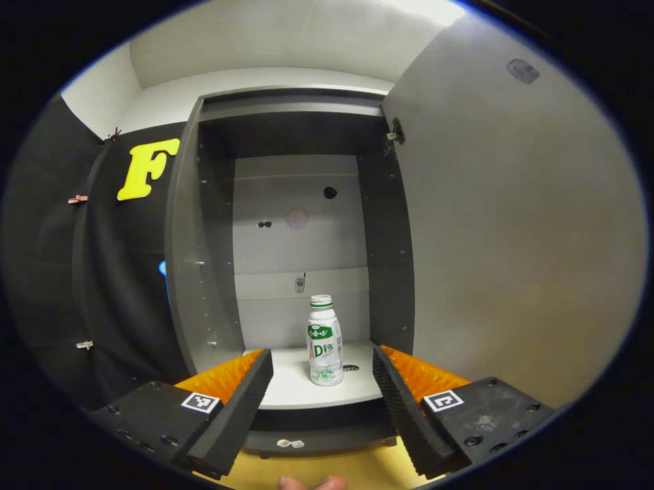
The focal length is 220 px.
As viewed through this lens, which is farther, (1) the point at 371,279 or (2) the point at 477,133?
(1) the point at 371,279

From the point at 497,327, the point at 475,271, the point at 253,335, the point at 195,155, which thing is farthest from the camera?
the point at 253,335

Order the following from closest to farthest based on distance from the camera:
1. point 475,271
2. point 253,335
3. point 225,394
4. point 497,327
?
point 225,394 < point 497,327 < point 475,271 < point 253,335

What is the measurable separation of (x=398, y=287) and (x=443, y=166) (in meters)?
0.261

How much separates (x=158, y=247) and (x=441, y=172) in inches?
33.72

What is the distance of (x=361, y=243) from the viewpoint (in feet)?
1.981

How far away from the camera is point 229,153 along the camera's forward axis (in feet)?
1.621

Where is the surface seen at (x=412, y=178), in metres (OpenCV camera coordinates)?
(0.132, -0.116, 0.303)

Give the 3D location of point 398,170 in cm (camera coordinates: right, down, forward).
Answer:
(12.7, -15.0, 35.2)

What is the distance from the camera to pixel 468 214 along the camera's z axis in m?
0.201

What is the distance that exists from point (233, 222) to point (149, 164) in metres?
0.599

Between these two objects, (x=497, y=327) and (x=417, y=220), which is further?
(x=417, y=220)

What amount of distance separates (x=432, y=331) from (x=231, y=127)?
53.3cm

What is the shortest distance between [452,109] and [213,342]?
54.4cm

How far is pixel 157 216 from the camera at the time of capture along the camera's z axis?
0.631 m

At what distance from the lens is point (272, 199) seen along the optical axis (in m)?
0.569

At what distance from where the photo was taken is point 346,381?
13.82 inches

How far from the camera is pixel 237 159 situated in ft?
1.832

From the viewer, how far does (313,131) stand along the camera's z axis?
1.391ft

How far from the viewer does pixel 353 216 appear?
60.9 centimetres

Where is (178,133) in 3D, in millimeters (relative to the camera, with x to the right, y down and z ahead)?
(-663, -575, 688)

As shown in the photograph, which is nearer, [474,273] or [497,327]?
[497,327]

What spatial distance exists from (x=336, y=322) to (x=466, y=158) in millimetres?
342
